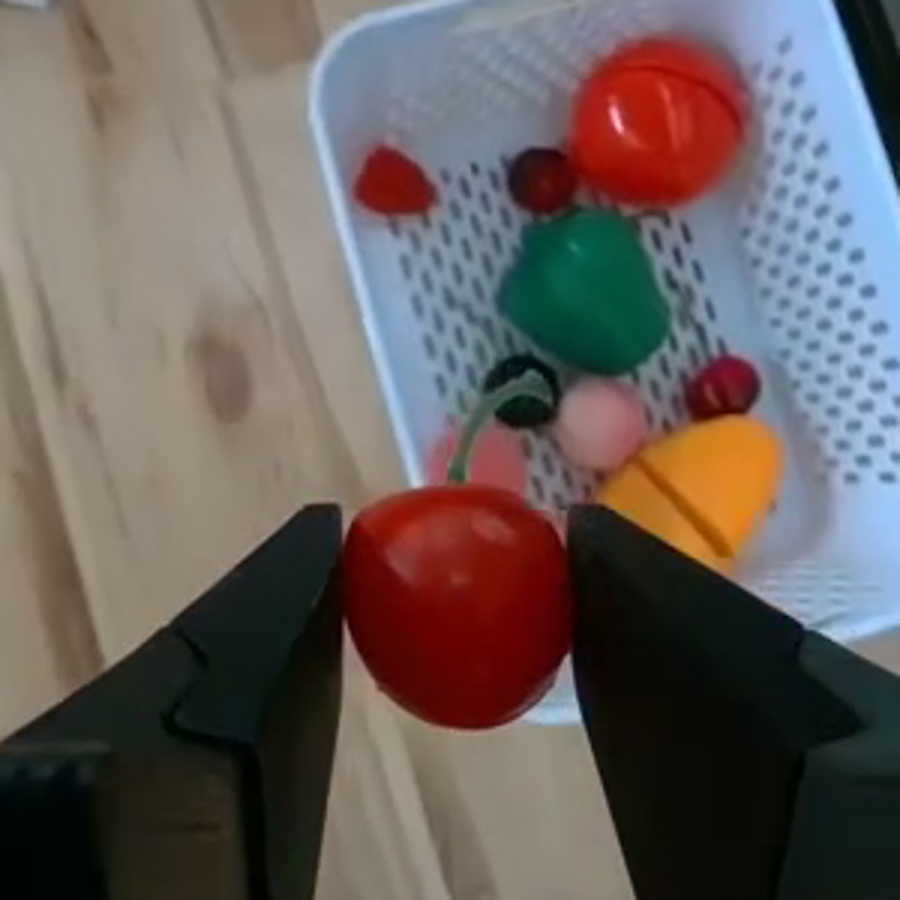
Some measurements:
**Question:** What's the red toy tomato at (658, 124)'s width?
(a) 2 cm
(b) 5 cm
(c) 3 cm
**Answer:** b

